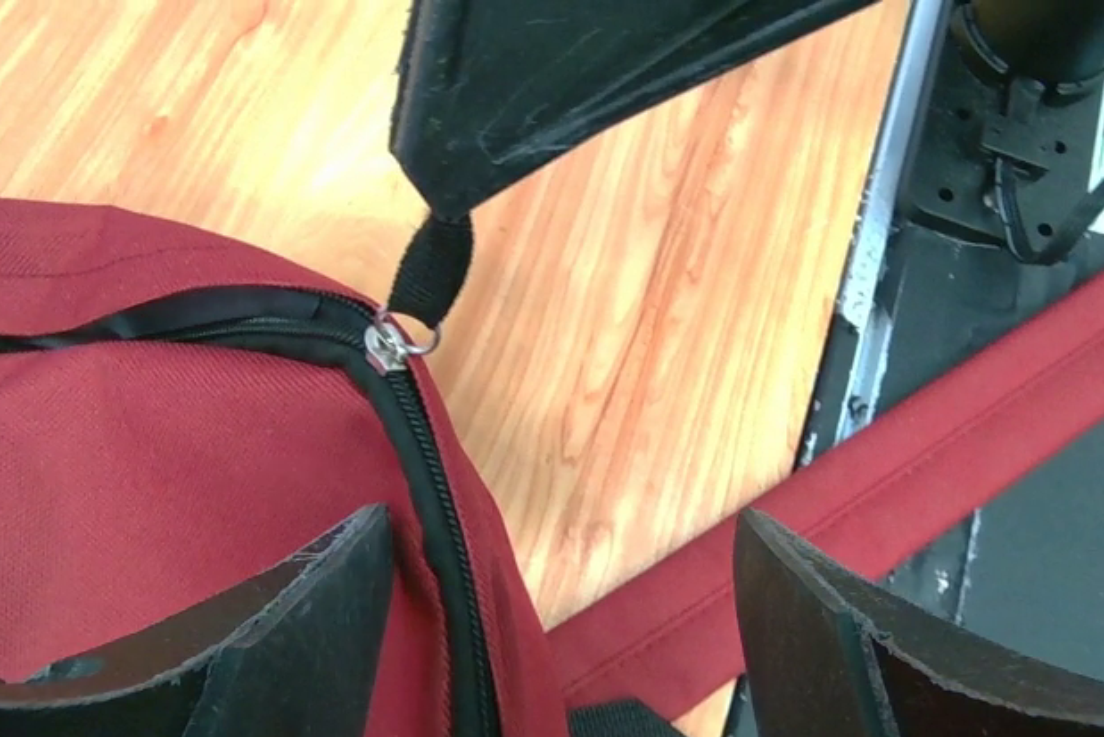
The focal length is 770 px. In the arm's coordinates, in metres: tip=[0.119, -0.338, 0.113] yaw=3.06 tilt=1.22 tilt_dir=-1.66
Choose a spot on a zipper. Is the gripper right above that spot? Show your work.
Zipper: at (428, 472)
Spot straight below the gripper: (547, 595)
Gap right in the picture ≈ -0.026 m
Gap up in the picture ≈ 0.009 m
Picture right, in the arm's axes = (cos(yaw), sin(yaw)) = (cos(3.06), sin(3.06)) = (-0.997, 0.082)
Picture up, in the arm's axes = (-sin(yaw), cos(yaw)) = (-0.082, -0.997)
Move = gap right · picture right + gap up · picture up = -0.026 · (-0.997, 0.082) + 0.009 · (-0.082, -0.997) = (0.025, -0.011) m
Goal = tip + move = (0.119, -0.338) + (0.025, -0.011) = (0.144, -0.349) m
Length of the move = √(0.025² + (-0.011)²) = 0.027 m
Lined up (within 0.02 m)? 0.027 ≥ 0.02, so no
